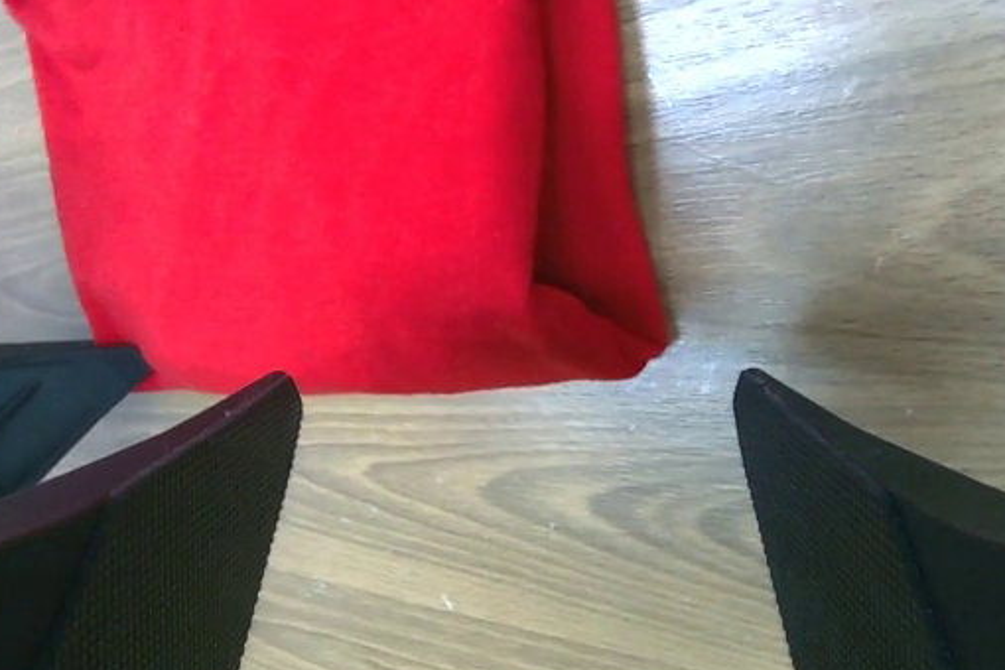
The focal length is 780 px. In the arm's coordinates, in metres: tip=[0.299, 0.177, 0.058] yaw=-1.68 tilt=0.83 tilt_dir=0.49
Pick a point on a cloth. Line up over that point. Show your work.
Cloth: pixel (322, 36)
Spot straight below the gripper: (579, 354)
Error right in the picture ≈ -0.072 m
Error up in the picture ≈ 0.072 m
Picture right, in the arm's axes = (cos(yaw), sin(yaw)) = (cos(-1.68), sin(-1.68)) = (-0.109, -0.994)
Picture up, in the arm's axes = (-sin(yaw), cos(yaw)) = (0.994, -0.109)
Move = error right × picture right + error up × picture up = -0.072 × (-0.109, -0.994) + 0.072 × (0.994, -0.109) = (0.079, 0.064) m
New position = tip + move = (0.299, 0.177) + (0.079, 0.064) = (0.378, 0.241) m
Length of the move = √(0.079² + 0.064²) = 0.102 m
Lined up before the move (within 0.02 m)? 0.102 ≥ 0.02, so no
